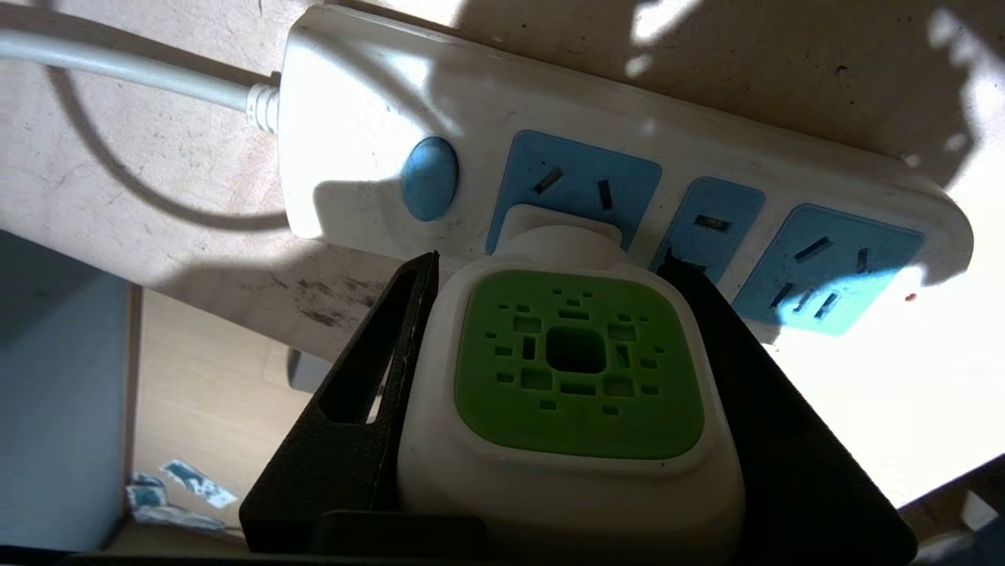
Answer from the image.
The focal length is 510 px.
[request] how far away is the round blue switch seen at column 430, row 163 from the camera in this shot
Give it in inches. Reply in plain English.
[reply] The range from the camera to the round blue switch seen at column 430, row 163 is 4.6 inches.
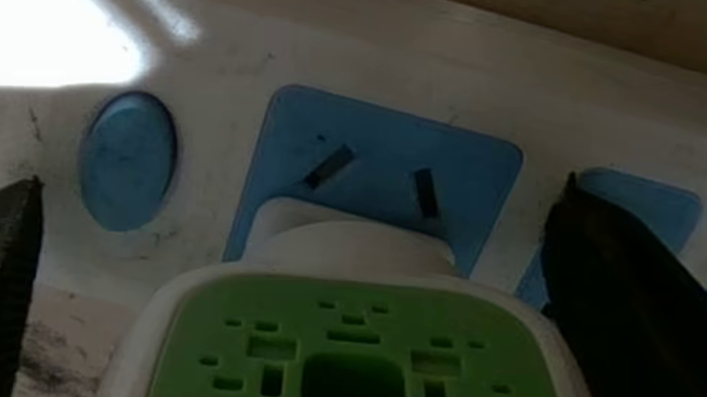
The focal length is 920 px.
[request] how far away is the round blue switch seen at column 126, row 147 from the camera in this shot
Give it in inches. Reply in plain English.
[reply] The range from the camera to the round blue switch seen at column 126, row 147 is 5.0 inches.
